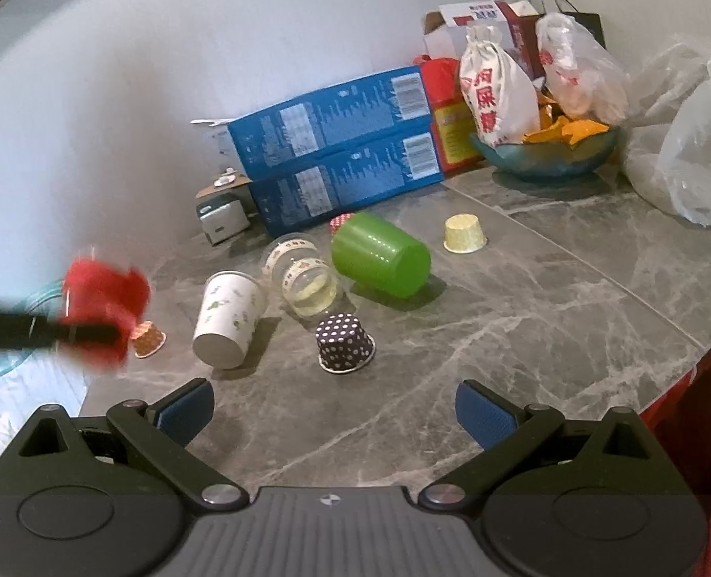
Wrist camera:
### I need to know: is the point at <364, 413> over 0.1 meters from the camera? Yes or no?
Yes.

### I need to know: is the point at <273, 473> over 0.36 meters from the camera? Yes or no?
No.

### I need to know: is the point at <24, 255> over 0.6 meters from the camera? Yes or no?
Yes.

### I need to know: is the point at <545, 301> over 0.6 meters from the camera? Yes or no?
No.

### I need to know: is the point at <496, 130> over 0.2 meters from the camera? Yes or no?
Yes.

